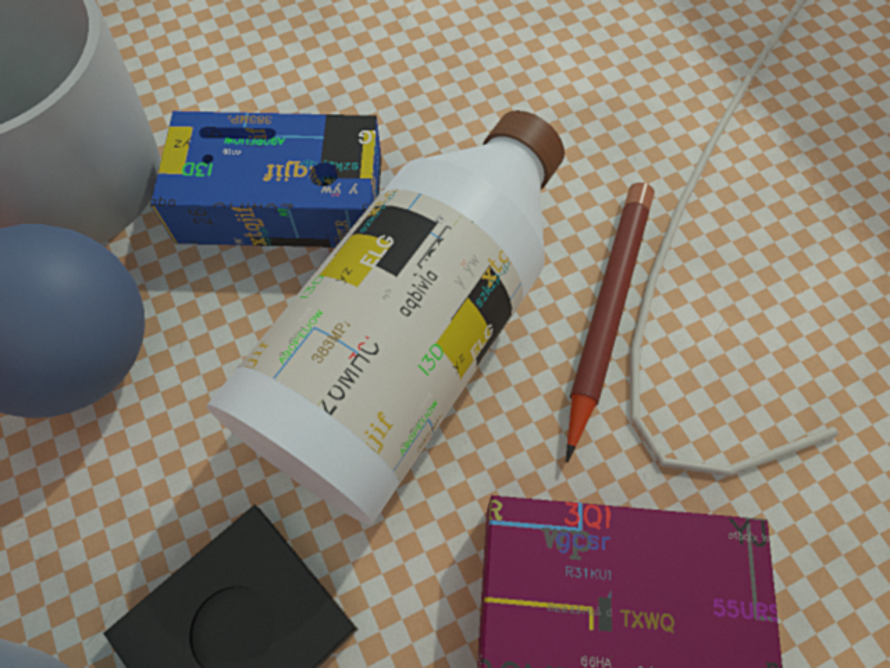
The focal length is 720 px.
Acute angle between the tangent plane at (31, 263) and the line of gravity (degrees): 67
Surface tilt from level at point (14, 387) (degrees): 65
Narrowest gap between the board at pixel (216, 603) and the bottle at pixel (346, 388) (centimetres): 1.5
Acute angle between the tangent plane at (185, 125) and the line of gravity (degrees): 90
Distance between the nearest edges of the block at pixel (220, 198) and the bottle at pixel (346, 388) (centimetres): 0.5
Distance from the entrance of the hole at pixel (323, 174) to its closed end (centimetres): 0.9
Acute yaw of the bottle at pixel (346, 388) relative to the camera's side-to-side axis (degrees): 57
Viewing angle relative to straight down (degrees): 25
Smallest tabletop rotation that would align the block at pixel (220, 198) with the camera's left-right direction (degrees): 1
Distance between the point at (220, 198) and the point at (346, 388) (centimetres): 11.4
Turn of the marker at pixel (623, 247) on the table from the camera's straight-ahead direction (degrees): 18
